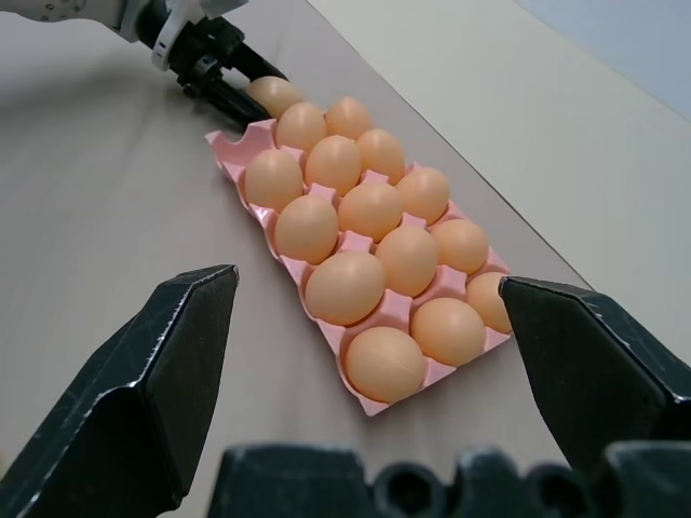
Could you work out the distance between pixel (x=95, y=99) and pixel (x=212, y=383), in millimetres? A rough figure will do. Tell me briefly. Around 365 mm.
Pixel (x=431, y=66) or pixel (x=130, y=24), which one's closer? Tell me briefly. Pixel (x=130, y=24), I think.
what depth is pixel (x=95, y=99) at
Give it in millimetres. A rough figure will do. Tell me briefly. Around 356 mm.
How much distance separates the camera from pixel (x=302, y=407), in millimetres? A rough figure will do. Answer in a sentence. It's roughly 227 mm from the lens.
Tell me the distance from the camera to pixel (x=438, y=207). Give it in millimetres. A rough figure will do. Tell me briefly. 298 mm from the camera.
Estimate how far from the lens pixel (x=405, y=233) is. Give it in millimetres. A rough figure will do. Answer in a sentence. The camera is 260 mm from pixel (x=405, y=233).
